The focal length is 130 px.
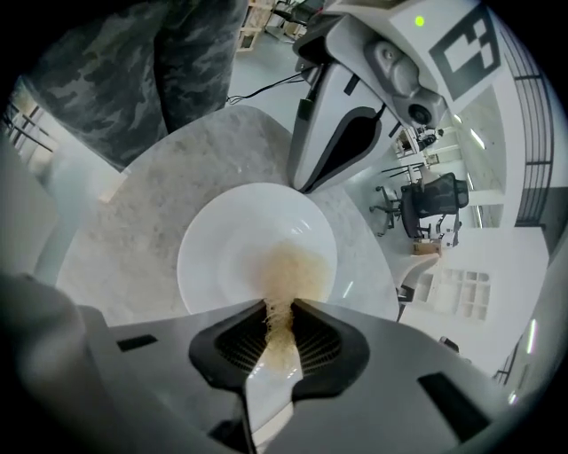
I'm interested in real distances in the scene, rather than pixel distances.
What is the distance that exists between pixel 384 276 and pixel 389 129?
287 millimetres

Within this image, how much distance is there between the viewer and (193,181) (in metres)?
0.100

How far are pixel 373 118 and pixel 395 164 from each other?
9.373 feet

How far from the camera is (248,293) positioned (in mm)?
127

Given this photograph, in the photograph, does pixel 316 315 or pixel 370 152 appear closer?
pixel 316 315

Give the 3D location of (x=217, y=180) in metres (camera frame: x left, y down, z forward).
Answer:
(0.059, -0.044, 0.110)

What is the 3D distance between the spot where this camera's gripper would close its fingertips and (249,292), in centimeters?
3.6

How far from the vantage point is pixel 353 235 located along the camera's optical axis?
193 millimetres

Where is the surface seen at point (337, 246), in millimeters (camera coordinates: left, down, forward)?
(-73, 22, 177)

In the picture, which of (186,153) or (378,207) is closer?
(186,153)

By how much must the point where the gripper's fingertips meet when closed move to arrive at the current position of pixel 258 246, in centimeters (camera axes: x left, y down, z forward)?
(1.8, -3.6, 2.6)

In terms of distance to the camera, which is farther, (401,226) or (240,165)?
(401,226)

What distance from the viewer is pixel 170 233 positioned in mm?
92

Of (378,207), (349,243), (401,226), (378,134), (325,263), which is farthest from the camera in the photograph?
(401,226)

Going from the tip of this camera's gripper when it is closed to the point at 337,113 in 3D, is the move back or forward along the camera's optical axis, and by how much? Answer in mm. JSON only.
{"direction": "back", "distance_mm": 35}

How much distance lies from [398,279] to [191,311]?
0.874 m

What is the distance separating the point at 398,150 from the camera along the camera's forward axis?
1811mm

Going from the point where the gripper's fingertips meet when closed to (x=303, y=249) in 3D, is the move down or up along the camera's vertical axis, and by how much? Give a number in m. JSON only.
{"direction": "up", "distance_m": 0.032}

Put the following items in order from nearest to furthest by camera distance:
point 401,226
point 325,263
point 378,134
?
point 378,134 → point 325,263 → point 401,226

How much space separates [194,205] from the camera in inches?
3.99

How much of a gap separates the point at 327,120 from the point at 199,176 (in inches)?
4.36

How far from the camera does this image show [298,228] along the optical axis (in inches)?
5.56

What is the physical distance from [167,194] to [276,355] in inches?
6.45

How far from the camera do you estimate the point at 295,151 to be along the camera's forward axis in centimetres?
10.3

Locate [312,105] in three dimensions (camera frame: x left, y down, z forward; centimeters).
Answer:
(-1.9, -8.2, 7.0)

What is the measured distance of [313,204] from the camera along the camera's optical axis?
0.137 metres

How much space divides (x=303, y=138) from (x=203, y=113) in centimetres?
11.1
